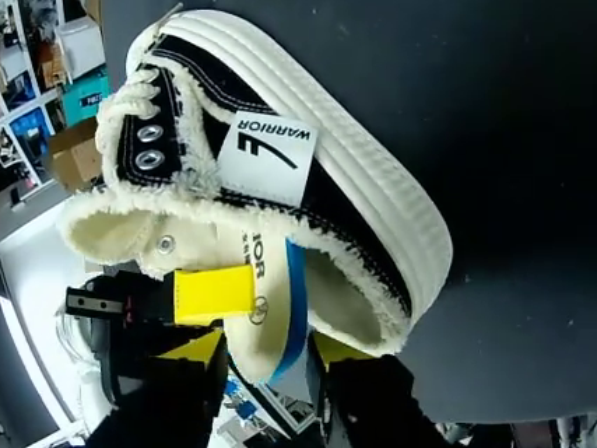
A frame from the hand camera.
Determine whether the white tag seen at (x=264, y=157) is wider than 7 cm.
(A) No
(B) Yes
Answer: A
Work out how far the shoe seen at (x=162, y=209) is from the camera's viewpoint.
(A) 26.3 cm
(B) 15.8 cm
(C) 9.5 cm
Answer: C
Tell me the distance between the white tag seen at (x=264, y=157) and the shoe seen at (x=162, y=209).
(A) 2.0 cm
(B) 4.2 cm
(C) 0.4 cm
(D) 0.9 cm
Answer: B
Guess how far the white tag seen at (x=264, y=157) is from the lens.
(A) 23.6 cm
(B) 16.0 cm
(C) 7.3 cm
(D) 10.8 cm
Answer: D
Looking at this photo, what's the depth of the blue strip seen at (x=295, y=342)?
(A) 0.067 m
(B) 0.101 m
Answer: B
